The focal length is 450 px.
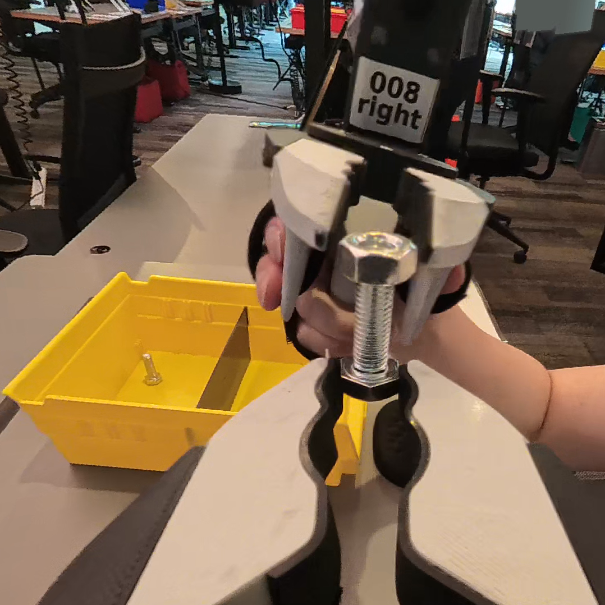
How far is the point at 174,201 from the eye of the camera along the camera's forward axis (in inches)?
46.16

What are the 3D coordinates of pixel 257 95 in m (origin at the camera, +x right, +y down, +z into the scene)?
(-0.405, -2.161, 5.679)

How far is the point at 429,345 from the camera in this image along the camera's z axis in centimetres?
34.2

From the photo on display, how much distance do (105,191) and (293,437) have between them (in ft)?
4.67

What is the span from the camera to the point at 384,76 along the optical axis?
0.770 ft

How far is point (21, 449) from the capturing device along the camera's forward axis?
478 millimetres

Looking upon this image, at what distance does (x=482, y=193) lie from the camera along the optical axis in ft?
0.60

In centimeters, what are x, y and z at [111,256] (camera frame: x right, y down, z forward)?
(-33.2, -6.6, 92.0)

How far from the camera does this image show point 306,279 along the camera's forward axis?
0.17 m

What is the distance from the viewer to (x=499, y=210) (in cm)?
306.0

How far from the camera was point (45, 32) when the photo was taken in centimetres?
443.9

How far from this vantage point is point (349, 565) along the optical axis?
0.35m

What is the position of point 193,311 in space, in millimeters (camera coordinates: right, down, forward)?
(-123, 18, 577)
